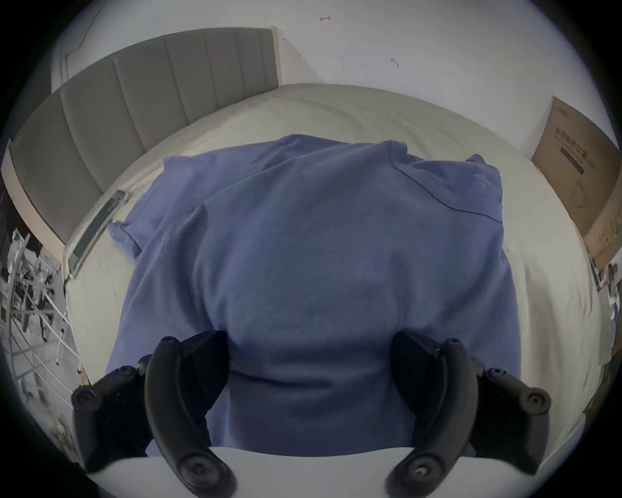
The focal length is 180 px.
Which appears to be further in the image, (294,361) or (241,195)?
(241,195)

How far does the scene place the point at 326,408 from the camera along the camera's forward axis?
68mm

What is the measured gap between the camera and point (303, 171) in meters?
0.128

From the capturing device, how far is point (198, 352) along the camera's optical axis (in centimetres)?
6.1

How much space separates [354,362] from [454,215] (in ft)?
0.442

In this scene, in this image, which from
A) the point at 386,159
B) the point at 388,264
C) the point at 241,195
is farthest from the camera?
the point at 386,159

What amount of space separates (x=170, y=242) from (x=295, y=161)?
0.113m

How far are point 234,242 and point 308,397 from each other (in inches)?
3.86

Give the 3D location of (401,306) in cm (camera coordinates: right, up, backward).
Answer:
(4.9, -3.1, -9.0)

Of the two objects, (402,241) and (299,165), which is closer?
(402,241)

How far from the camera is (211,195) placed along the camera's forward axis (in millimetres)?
136

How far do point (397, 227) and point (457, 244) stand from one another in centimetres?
5.2

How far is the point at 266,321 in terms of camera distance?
8.5 centimetres

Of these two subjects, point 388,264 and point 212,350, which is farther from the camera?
point 388,264

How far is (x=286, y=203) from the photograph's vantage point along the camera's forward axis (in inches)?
4.54

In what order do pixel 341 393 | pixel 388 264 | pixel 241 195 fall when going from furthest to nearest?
pixel 241 195 > pixel 388 264 > pixel 341 393

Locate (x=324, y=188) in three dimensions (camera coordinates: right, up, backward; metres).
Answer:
(0.009, 0.042, -0.123)

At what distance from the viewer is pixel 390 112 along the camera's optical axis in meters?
0.311

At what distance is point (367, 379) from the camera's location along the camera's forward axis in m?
0.075

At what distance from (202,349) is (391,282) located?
101 mm

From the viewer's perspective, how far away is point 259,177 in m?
0.127

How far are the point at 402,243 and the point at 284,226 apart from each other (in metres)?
0.074

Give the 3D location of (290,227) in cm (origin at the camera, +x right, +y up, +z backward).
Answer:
(-1.3, 1.3, -11.0)
